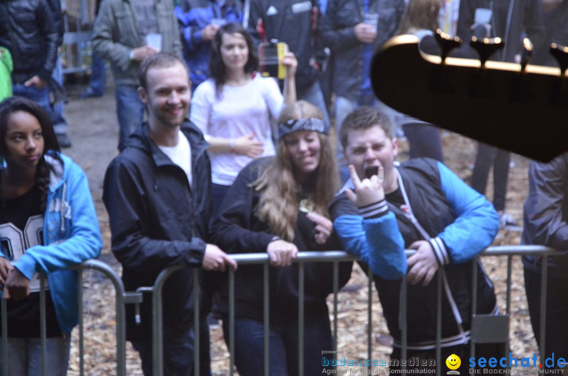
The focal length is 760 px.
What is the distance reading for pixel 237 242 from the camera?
3.54 metres

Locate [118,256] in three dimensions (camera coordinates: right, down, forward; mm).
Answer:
(-750, 311, 3422)

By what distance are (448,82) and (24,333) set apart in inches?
110

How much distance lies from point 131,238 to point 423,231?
1.33 meters

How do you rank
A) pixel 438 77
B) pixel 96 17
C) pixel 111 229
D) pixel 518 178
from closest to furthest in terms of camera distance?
pixel 438 77, pixel 111 229, pixel 96 17, pixel 518 178

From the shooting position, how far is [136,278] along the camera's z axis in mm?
3520

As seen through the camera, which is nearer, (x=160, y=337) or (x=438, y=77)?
(x=438, y=77)

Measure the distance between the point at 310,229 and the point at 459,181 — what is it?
2.45ft

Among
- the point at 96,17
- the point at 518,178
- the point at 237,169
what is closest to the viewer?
the point at 237,169

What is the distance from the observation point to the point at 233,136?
4.75 meters

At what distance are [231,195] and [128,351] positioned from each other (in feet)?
6.06

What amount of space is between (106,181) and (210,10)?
3025mm

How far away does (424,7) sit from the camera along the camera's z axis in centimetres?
559

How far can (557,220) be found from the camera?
3.52 m

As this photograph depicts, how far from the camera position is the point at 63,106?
7.76 meters

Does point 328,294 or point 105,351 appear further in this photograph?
point 105,351

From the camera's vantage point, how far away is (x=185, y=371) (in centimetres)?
361

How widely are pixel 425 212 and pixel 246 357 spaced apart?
3.51ft

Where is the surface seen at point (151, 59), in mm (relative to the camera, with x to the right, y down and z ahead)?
(-661, -641, 3783)

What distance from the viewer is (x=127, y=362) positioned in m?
4.79

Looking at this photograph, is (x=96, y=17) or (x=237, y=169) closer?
(x=237, y=169)

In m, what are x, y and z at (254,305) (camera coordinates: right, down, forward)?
(-0.14, 0.55, 3.53)

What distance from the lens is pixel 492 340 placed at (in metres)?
3.45
